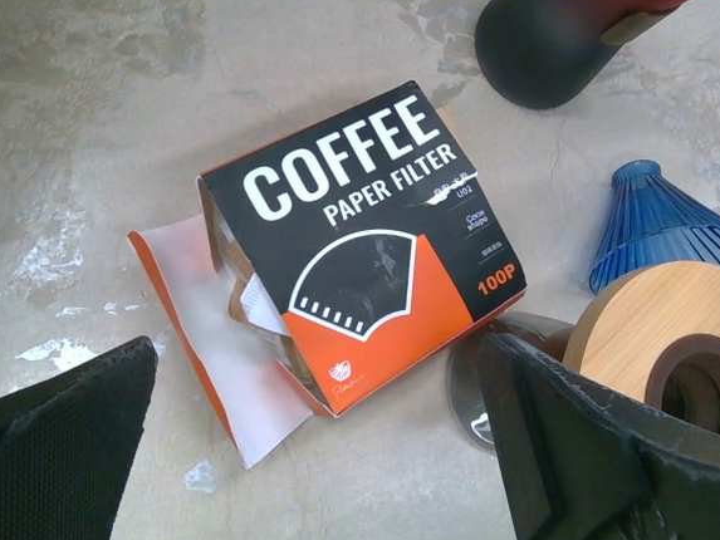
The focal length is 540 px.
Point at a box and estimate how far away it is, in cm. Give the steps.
Location: (348, 265)
Endpoints: (184, 343), (476, 178)
Span in pixels = √((476 - 184)² + (343 - 178)²) = 335 px
True span ≈ 17.9 cm
Depth = focal length · true span / span in pixels = 540 · 17.9 / 335 = 28.9 cm
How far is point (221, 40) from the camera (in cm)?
32.5
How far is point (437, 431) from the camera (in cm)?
32.4
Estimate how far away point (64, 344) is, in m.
0.276
